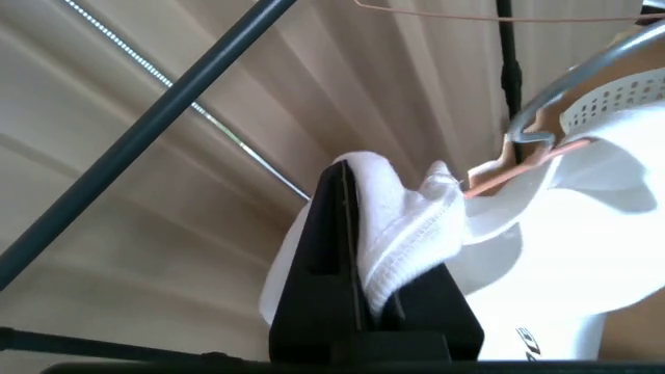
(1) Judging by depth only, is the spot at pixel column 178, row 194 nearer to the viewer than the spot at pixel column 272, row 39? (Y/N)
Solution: N
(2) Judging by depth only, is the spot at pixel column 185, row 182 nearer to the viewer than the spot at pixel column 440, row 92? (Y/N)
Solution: Y
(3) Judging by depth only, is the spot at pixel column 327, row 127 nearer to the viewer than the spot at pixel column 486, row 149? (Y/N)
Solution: Y
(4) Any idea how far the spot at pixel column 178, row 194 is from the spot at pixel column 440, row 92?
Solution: 689 millimeters
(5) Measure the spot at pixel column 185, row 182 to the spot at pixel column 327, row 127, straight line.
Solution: 331 millimeters
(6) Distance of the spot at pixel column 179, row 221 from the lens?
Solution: 737 millimeters
